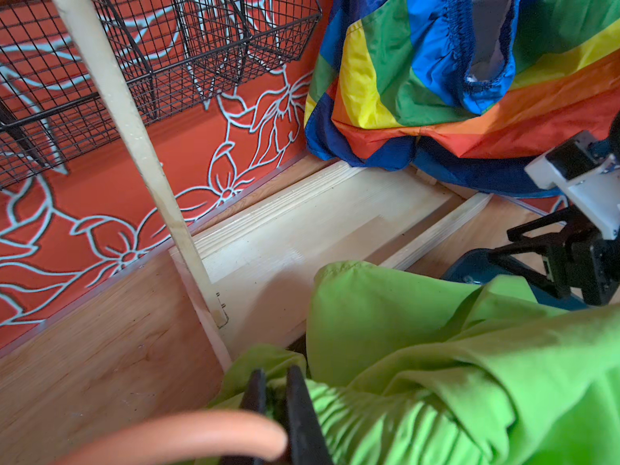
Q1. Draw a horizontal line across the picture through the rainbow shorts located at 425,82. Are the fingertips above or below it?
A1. below

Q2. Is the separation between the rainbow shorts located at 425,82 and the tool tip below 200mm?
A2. no

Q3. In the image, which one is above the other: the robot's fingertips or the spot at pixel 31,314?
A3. the spot at pixel 31,314

